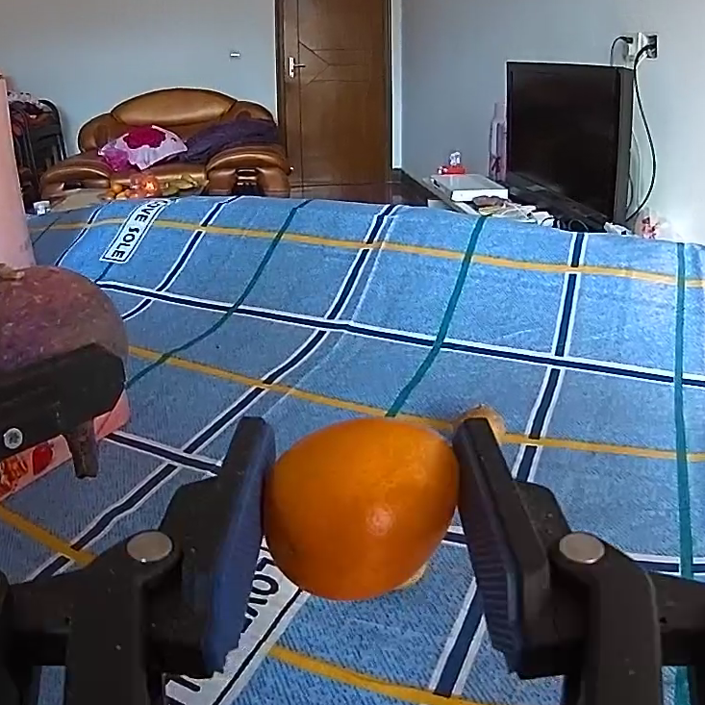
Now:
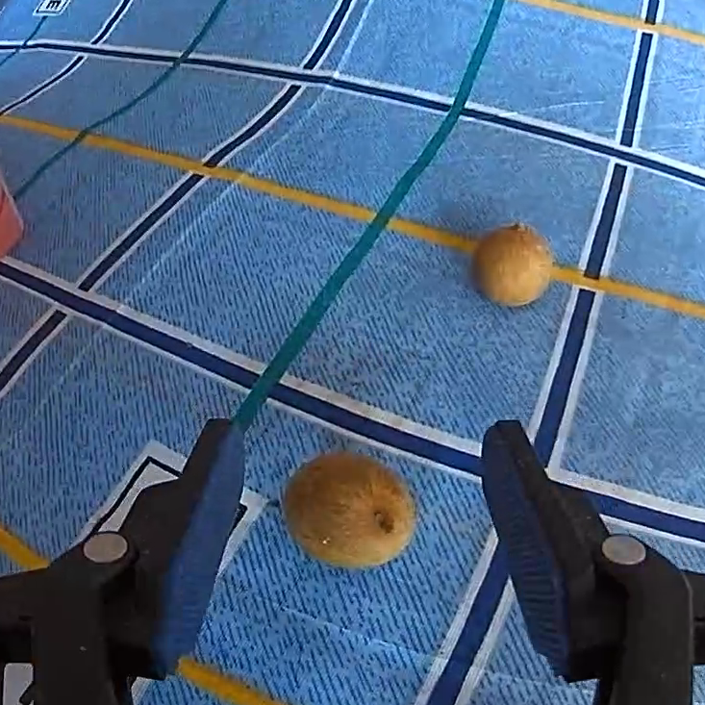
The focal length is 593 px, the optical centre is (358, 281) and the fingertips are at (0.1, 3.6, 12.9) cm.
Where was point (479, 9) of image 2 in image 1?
[451, 271]
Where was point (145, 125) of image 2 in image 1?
[213, 354]
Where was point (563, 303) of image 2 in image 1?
[514, 454]
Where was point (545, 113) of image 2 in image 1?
[500, 340]
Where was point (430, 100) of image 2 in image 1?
[419, 339]
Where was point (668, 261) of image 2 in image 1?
[588, 422]
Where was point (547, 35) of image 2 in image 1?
[501, 285]
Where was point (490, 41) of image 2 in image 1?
[460, 294]
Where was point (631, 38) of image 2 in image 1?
[561, 280]
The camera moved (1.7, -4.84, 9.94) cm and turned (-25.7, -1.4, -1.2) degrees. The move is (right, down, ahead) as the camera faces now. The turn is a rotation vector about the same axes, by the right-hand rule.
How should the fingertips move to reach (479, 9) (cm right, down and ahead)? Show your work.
In image 1: (451, 271)
Lens distortion: too large to triangulate
Depth ≈ 27.2 cm
Right of the camera ≈ 6.1 cm
Down from the camera ≈ -13.7 cm
Offset = (right, down, depth) − fingertips = (6.1, -13.7, 27.2) − (0.1, 3.6, 12.9) = (6.0, -17.3, 14.3) cm
Between the fingers? no
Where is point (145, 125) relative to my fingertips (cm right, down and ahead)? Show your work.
In image 1: (213, 354)
Lens distortion: too large to triangulate
Depth ≈ 26.3 cm
Right of the camera ≈ -10.2 cm
Down from the camera ≈ -7.5 cm
Offset = (right, down, depth) − fingertips = (-10.2, -7.5, 26.3) − (0.1, 3.6, 12.9) = (-10.3, -11.1, 13.4) cm
Between the fingers? no
